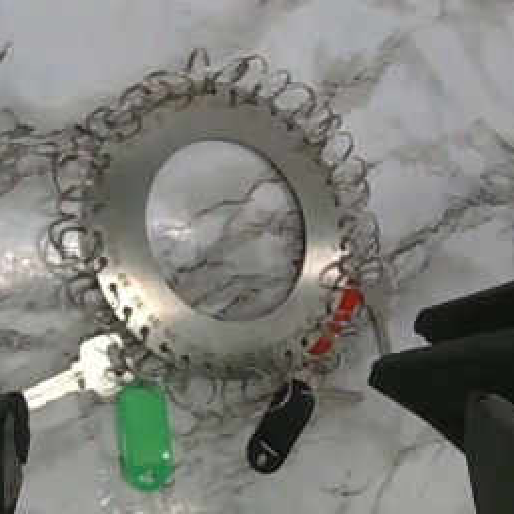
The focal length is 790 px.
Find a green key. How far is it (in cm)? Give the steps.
Position in the image: (143, 406)
Edges: (139, 382), (149, 490)
Size in pixels = sqrt((149 - 139)^2 + (490 - 382)^2) = 108 px
Actual size ≈ 4.7 cm
Distance from the camera = focal length * actual size / size in pixels = 790 * 4.7 / 108 = 34.4 cm
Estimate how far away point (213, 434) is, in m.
0.359
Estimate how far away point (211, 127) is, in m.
0.366
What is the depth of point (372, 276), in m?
0.419
